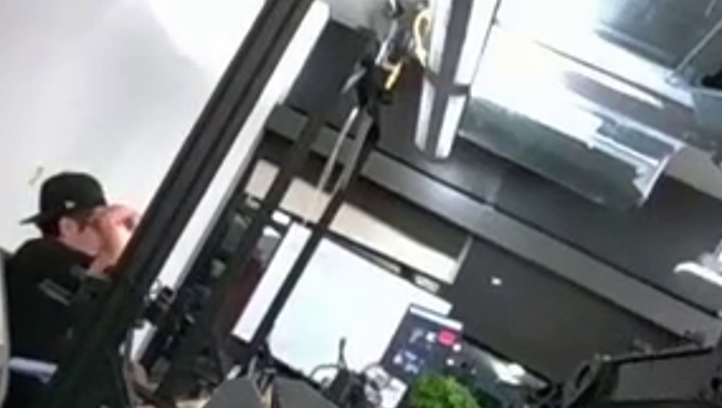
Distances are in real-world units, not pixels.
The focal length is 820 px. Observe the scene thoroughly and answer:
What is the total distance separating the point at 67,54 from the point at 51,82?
0.14m

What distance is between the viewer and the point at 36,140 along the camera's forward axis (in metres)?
3.63

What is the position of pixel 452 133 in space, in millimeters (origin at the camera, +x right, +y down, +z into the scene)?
(422, -336, 4231)

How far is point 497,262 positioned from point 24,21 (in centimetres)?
247.0

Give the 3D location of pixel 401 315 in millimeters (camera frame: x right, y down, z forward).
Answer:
(165, 486, 3645)

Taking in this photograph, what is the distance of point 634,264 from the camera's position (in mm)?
4290

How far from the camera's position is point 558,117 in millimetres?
4143

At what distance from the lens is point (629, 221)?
4329mm

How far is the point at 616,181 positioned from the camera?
432.9 centimetres

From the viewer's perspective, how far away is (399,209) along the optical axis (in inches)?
162.35

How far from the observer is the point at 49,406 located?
78.1 cm

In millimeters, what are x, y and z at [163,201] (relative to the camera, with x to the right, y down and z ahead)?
(-201, -3, 824)

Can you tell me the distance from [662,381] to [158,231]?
0.50 meters

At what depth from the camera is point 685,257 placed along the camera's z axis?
433.1 cm

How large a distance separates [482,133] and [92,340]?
3.57 meters

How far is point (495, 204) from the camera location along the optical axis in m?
4.25

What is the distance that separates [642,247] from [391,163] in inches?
50.46

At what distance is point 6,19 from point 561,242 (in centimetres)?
279.9
